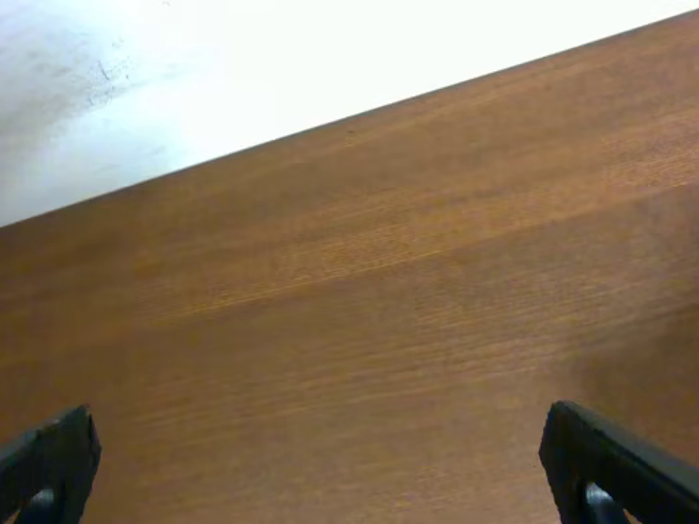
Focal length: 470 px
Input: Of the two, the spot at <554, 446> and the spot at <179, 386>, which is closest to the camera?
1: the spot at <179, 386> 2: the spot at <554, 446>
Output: 2: the spot at <554, 446>
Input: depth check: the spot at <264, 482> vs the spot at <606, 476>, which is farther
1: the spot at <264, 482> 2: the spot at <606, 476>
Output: 1: the spot at <264, 482>
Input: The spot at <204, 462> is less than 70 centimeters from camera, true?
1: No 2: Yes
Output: 2: Yes
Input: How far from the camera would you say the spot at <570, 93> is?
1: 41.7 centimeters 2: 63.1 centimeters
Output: 1: 41.7 centimeters
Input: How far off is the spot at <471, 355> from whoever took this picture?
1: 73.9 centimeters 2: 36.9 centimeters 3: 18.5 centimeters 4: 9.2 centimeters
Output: 2: 36.9 centimeters
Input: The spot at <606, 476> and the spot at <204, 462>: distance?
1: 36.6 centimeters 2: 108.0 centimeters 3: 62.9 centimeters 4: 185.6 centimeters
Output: 1: 36.6 centimeters
